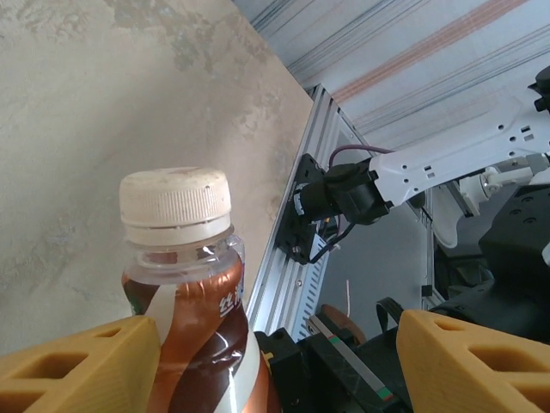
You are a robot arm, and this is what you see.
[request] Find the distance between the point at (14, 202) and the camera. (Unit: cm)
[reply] 28.1 cm.
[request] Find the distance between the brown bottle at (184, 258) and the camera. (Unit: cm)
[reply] 9.1 cm.
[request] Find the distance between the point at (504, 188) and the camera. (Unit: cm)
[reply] 125.6 cm.
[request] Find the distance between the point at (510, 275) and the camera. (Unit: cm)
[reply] 18.9 cm.
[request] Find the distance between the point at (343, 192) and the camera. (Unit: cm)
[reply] 46.4 cm.
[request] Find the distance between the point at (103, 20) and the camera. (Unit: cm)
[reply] 38.7 cm.
